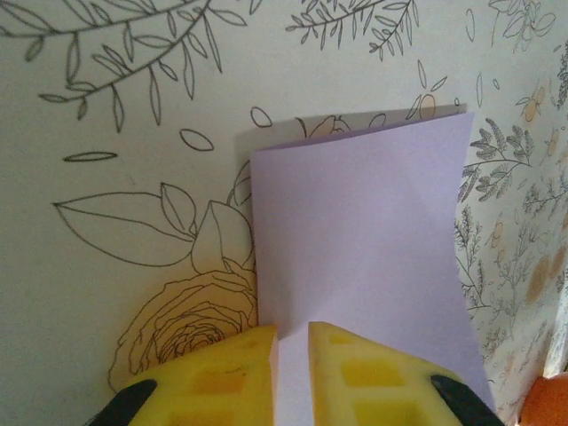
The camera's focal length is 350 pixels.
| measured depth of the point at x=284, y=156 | 3.2in |
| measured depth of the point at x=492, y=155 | 5.9in |
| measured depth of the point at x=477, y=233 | 6.4in |
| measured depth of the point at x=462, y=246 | 6.1in |
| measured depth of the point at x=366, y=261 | 4.3in |
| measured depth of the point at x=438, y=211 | 5.2in |
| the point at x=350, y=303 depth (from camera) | 4.3in |
